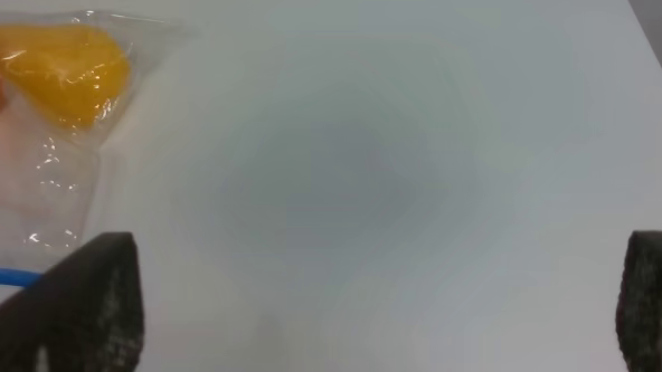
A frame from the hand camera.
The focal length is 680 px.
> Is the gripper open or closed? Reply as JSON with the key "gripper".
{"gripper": "open"}
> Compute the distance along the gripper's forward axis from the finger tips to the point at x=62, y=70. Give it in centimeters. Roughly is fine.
35 cm.
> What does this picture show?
A mostly empty pale tabletop seen from above, with a clear plastic bag holding something yellow-orange at the left, part of a blue object below it, and dark gripper fingers at the lower corners.
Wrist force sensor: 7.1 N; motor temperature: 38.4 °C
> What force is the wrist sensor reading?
7.1 N
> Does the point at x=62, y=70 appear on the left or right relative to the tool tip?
Left.
